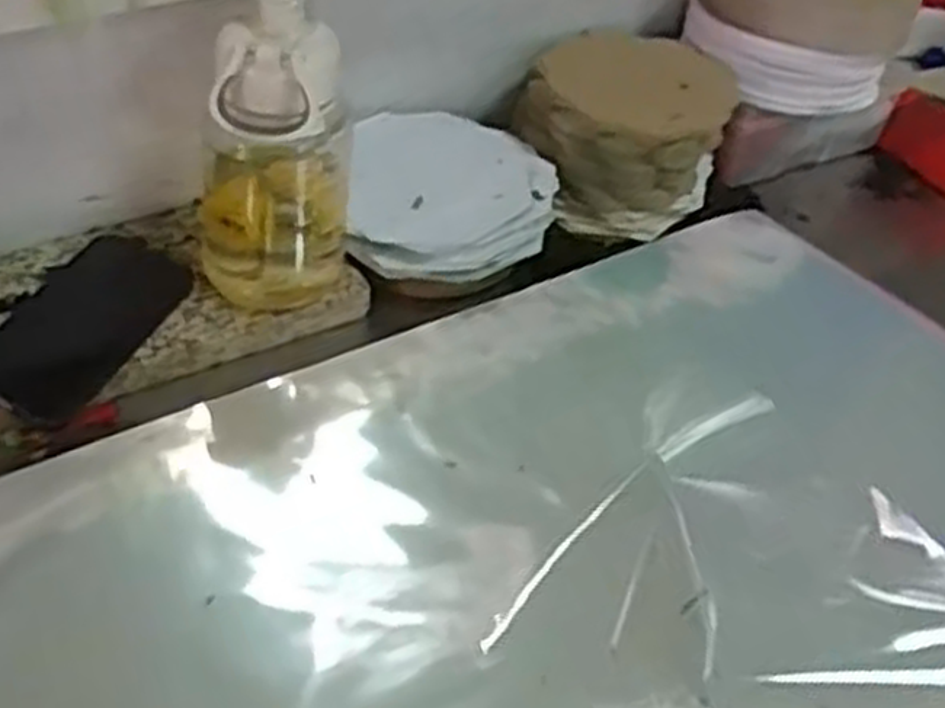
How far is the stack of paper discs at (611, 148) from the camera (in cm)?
77.6
